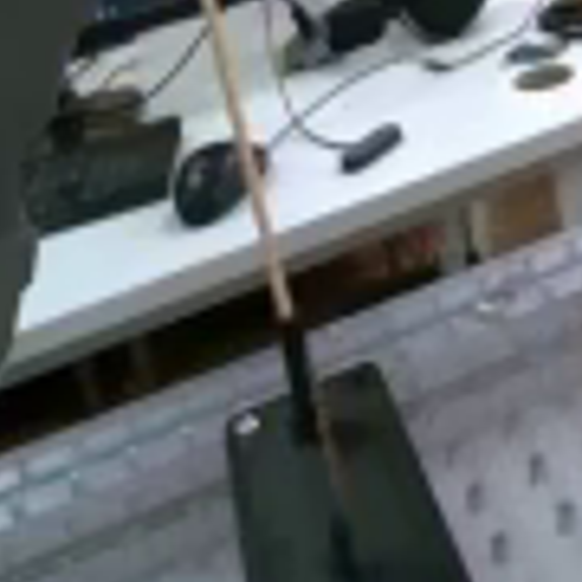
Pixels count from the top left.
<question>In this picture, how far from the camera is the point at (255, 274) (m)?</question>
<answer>0.732</answer>
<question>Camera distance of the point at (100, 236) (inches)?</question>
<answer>32.4</answer>
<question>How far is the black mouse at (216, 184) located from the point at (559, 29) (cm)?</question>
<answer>40.4</answer>
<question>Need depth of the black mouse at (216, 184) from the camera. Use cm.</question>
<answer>77.7</answer>
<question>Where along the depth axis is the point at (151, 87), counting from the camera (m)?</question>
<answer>1.162</answer>
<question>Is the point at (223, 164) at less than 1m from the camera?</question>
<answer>Yes</answer>
